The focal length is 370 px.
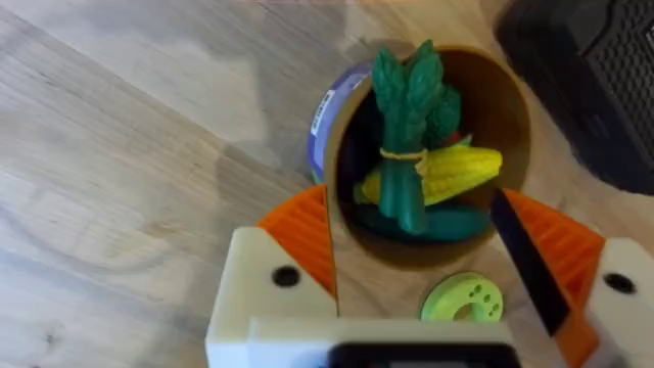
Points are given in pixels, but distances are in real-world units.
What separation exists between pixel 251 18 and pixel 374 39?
92 millimetres

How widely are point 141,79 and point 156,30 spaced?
33 mm

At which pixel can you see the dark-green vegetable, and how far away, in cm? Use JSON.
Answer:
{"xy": [455, 224], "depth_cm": 24.7}

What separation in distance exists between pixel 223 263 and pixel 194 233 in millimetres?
35

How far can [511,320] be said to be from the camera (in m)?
0.430

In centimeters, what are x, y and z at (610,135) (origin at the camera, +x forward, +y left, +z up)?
(31.1, -24.0, 4.4)

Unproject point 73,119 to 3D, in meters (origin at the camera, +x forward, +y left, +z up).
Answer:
(0.242, 0.163, 0.045)

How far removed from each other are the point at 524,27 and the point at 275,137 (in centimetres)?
20.4

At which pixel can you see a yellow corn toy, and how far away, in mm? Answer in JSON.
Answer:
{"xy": [460, 169], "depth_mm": 221}

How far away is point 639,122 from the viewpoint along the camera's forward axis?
307 millimetres

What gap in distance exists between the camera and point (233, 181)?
0.285 metres

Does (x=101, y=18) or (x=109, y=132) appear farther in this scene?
(x=109, y=132)

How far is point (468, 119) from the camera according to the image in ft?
0.876

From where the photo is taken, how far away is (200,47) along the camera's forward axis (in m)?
0.250

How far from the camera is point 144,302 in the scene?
0.295 meters

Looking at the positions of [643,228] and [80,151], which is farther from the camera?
[643,228]

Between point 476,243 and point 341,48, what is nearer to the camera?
point 476,243

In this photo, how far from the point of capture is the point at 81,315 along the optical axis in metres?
0.284

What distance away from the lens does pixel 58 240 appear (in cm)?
26.3

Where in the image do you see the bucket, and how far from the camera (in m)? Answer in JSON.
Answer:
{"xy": [337, 113], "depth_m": 0.203}
